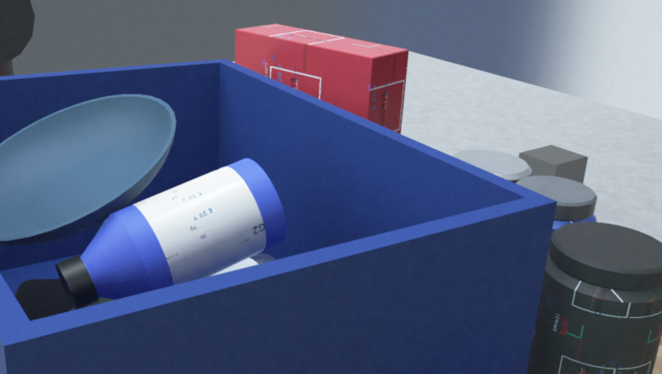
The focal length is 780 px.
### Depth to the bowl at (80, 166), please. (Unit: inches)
About 22 in.

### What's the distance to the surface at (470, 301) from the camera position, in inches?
Roughly 17 in.

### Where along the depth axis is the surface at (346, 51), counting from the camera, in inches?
It's roughly 28 in from the lens.

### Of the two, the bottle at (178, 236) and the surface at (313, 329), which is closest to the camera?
The surface at (313, 329) is closer to the camera.

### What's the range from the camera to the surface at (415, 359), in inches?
16 in, roughly.

